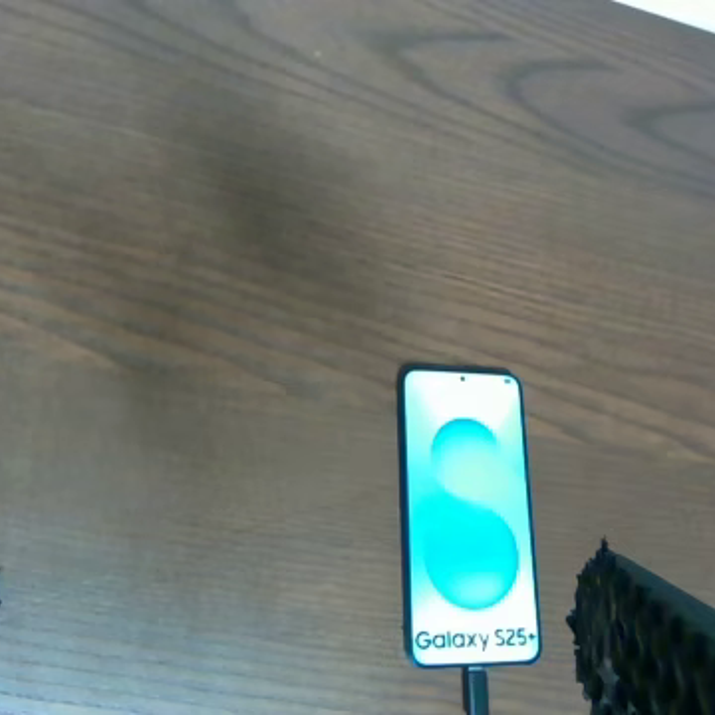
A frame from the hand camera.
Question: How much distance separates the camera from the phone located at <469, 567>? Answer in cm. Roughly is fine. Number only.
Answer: 34

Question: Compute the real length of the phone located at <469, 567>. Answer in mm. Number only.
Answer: 158

